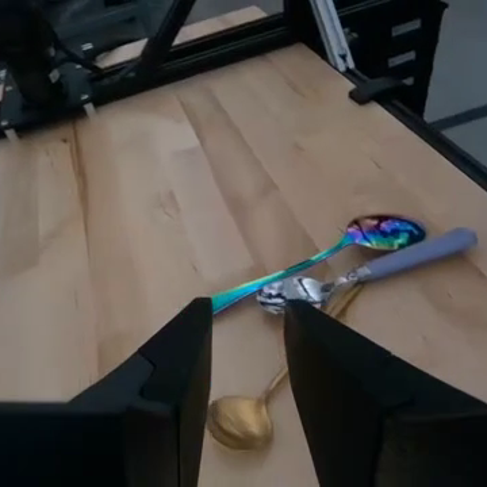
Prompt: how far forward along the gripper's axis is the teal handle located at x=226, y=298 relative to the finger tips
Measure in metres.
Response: 0.195 metres

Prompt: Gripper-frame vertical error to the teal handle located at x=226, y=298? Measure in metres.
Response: Down: 0.090 metres

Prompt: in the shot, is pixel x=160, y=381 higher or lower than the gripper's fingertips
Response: Lower

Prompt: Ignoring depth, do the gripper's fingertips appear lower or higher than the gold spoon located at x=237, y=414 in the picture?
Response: Higher

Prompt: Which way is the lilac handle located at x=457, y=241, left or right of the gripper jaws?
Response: Right

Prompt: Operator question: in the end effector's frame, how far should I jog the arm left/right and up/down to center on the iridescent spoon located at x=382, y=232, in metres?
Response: Right: 0.116 metres; down: 0.047 metres

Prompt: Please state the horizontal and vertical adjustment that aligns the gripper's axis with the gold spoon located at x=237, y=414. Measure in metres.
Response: Right: 0.002 metres; down: 0.124 metres

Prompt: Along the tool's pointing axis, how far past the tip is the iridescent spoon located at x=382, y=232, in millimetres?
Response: 222 millimetres

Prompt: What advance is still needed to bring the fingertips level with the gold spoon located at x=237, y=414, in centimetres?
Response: 11.2 centimetres

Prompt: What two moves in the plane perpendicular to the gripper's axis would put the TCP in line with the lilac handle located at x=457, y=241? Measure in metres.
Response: Right: 0.165 metres; down: 0.048 metres

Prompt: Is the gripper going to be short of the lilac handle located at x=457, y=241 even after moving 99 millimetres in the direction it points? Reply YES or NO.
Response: YES

